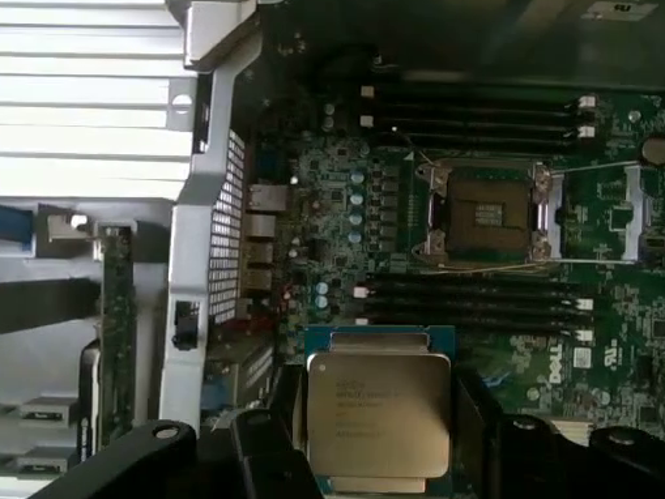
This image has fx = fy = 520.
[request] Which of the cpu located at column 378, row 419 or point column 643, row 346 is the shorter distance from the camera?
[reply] cpu located at column 378, row 419
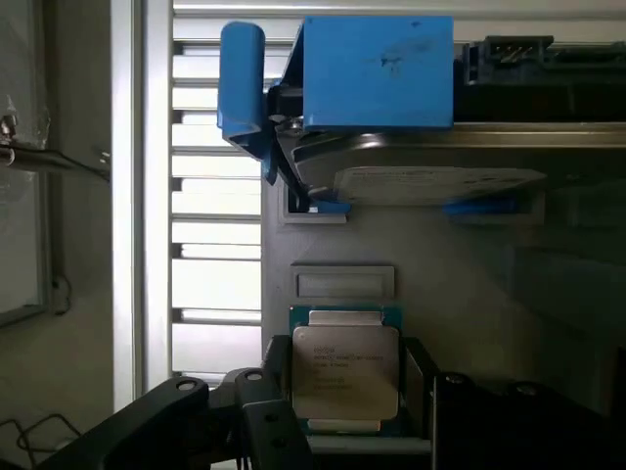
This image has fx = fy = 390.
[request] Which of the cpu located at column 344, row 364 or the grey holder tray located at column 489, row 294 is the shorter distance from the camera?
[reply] cpu
